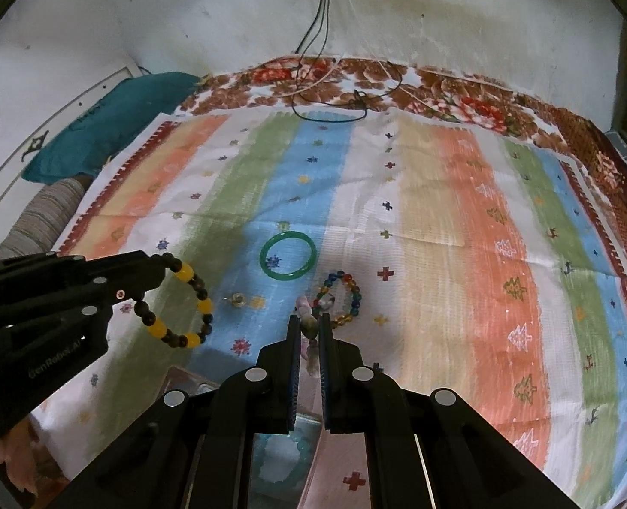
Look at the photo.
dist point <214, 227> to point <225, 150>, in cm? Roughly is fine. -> 23 cm
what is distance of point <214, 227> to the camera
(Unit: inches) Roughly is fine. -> 15 in
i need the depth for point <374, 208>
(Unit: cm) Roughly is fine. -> 37 cm
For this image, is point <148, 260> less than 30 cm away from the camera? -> Yes
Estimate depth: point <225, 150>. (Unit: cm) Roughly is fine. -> 52 cm
